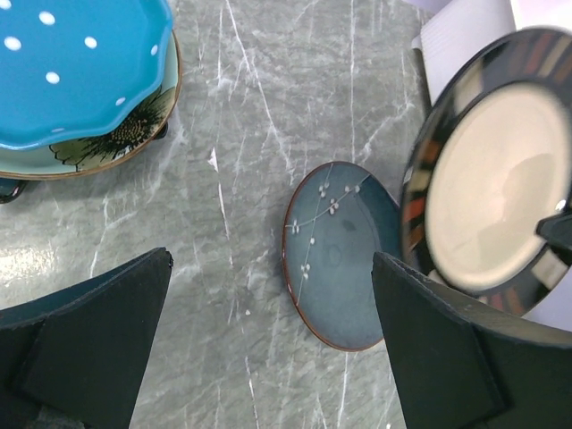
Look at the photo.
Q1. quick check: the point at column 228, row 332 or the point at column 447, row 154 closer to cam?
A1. point at column 447, row 154

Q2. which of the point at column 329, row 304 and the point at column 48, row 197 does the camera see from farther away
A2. point at column 329, row 304

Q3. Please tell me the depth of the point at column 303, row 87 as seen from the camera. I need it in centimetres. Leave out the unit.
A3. 45

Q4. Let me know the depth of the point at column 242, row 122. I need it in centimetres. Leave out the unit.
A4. 39

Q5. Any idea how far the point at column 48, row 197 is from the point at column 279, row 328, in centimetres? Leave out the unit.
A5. 25

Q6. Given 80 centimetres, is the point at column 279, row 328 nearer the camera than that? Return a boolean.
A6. True

